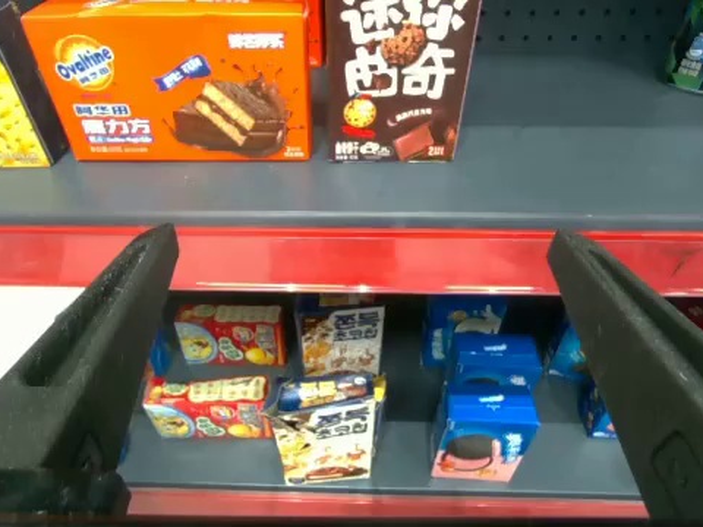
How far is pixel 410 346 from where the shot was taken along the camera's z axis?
717mm

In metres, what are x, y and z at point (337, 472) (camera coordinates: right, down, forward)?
(-0.016, 0.244, 0.570)

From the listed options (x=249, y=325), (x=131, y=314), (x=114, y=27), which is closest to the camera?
(x=131, y=314)

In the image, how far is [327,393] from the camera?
19.84 inches

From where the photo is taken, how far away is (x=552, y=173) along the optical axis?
0.351m

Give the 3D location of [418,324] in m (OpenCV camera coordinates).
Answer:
(0.100, 0.090, 0.740)

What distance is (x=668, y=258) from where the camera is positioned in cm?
31.9

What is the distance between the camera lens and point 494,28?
0.501m

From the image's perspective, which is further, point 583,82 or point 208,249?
point 583,82

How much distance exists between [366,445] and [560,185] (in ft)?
1.142

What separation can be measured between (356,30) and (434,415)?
1.660 ft

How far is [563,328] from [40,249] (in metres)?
0.604

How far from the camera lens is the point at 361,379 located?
1.688 feet

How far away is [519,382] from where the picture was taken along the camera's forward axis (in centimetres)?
56.1

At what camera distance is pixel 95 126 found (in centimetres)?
32.3

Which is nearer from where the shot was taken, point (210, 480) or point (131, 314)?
point (131, 314)

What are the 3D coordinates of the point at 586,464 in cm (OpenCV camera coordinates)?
(28.9, 24.8, 61.5)

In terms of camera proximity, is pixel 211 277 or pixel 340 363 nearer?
pixel 211 277

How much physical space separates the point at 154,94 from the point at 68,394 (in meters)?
0.282

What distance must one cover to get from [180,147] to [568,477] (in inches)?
22.80

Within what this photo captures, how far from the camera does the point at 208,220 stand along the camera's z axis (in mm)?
300

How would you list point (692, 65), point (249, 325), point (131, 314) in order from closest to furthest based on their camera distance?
point (131, 314), point (692, 65), point (249, 325)

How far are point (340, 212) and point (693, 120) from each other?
0.325 meters
